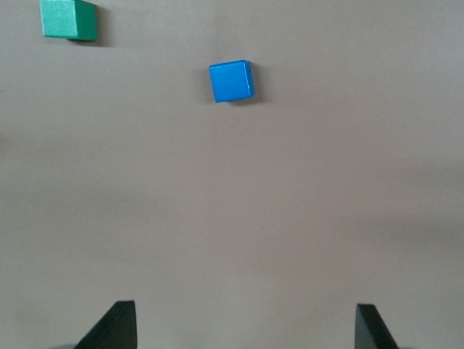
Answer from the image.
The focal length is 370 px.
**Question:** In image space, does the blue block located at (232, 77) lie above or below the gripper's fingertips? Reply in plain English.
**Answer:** The blue block located at (232, 77) appears above the gripper's fingertips in the picture.

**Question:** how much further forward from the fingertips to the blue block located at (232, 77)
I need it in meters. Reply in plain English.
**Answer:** Still 0.354m.

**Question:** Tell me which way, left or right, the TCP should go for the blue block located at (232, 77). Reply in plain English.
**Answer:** It's left for the blue block located at (232, 77).

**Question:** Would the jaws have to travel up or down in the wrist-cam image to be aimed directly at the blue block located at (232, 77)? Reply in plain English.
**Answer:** The answer is up.

